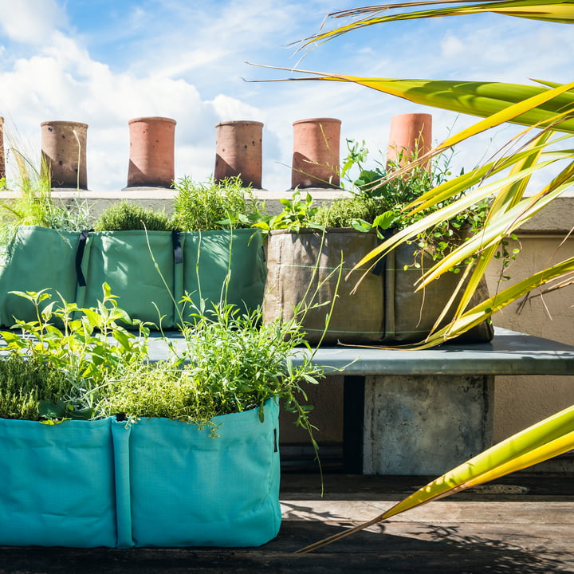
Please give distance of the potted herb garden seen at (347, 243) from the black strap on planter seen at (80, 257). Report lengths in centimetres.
They're about 84.0 cm apart.
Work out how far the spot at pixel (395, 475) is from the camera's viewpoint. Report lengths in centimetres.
Roughly 241.7 cm.
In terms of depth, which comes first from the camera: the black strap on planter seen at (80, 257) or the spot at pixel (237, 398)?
The nearer one is the spot at pixel (237, 398).
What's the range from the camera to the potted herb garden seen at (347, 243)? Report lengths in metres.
Roughly 2.374 m from the viewpoint.
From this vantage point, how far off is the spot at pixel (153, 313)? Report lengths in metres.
The depth is 2.662 m.
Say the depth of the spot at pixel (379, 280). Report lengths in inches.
It's roughly 94.7 in from the lens.
